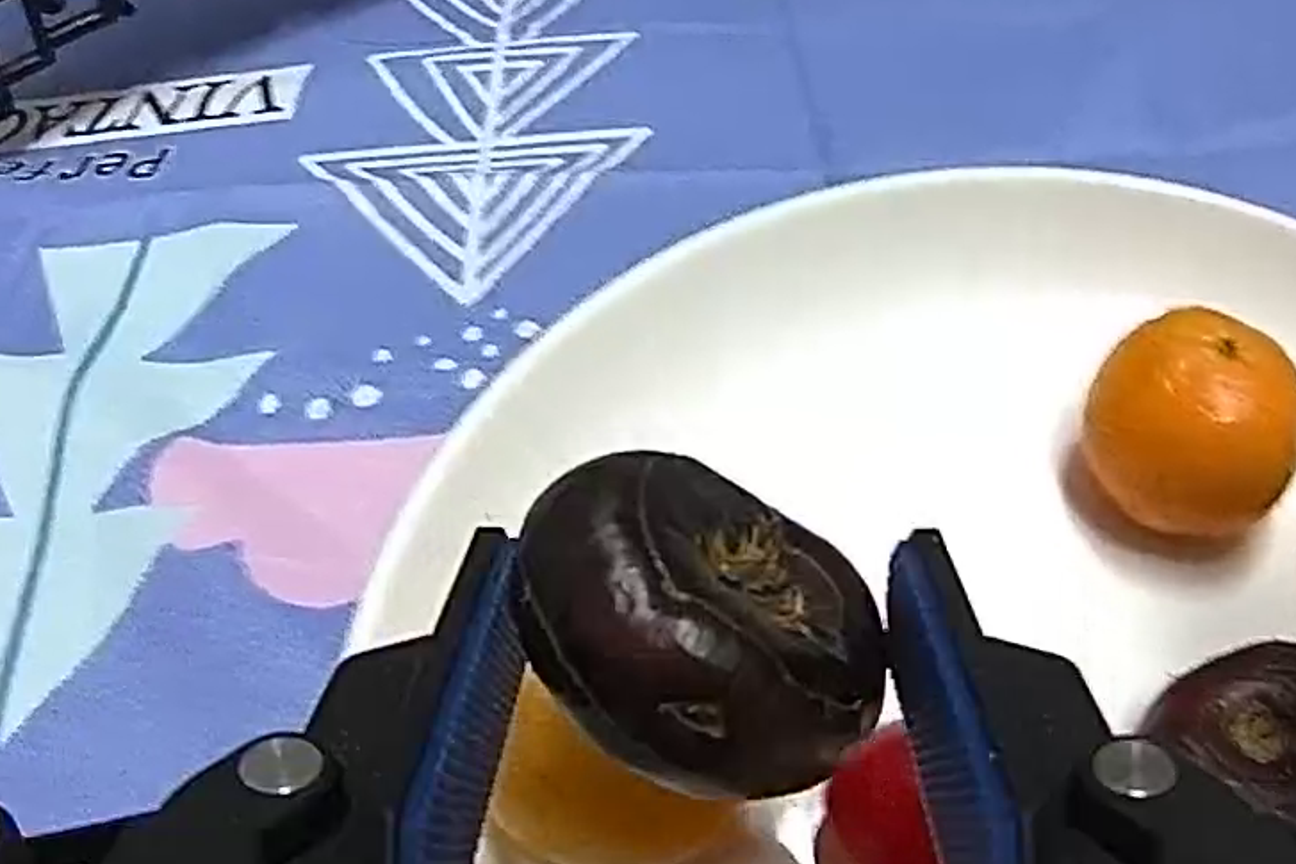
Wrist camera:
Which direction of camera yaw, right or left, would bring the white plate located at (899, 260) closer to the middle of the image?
Right
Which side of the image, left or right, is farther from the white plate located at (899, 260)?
Left
